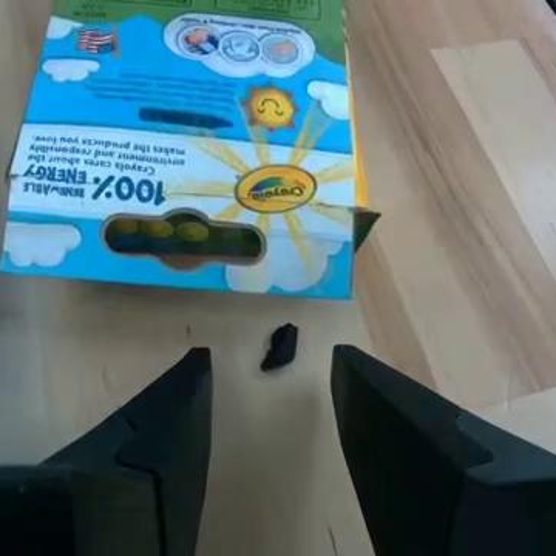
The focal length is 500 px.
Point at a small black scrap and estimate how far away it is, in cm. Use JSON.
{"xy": [278, 346], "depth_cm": 11.8}
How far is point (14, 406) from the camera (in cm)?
10.9
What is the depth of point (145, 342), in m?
0.118
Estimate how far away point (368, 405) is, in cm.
8.5
